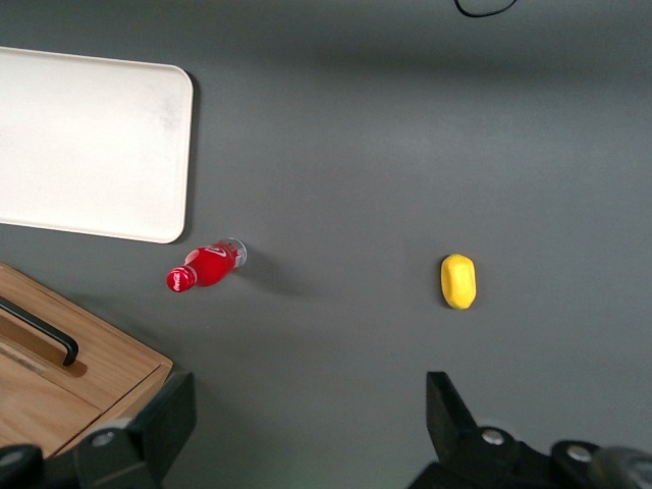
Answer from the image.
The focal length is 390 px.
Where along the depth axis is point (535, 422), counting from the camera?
about 633 mm
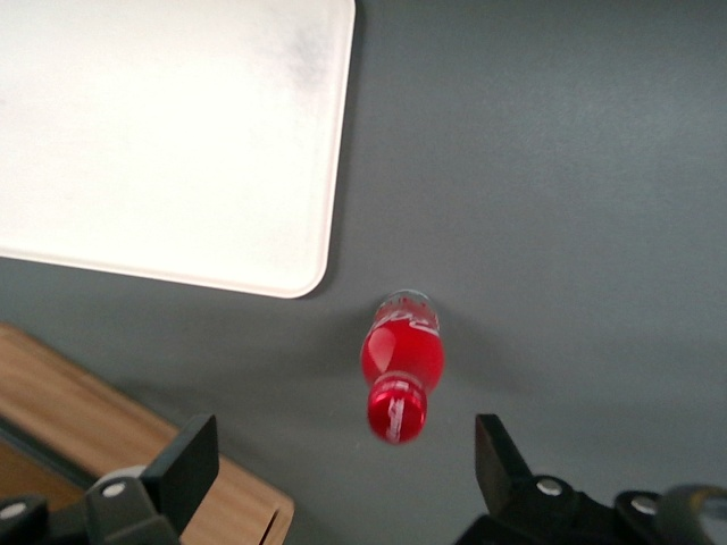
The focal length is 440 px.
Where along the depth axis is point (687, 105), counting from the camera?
about 338 mm
